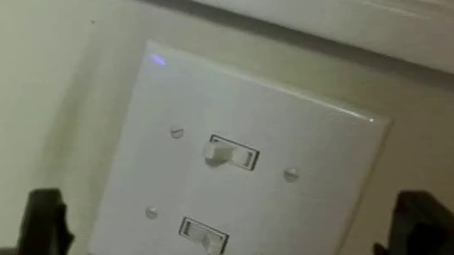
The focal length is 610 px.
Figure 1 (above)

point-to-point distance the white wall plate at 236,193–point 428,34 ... 110mm
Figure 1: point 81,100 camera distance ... 329mm
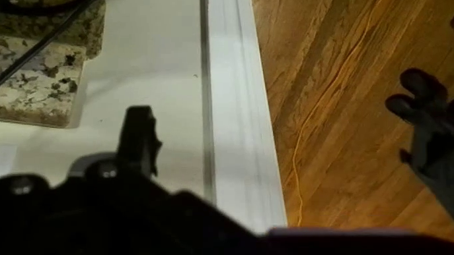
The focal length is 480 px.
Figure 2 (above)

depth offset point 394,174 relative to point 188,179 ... 2005mm
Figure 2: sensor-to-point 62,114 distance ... 449mm
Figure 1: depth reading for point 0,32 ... 340mm
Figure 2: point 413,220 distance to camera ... 2830mm
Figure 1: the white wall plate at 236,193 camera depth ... 309mm
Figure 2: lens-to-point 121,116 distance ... 492mm
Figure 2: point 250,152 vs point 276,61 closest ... Point 250,152
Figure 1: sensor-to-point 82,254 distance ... 337mm
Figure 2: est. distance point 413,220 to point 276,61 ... 1511mm
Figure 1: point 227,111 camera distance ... 307mm
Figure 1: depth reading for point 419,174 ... 287mm
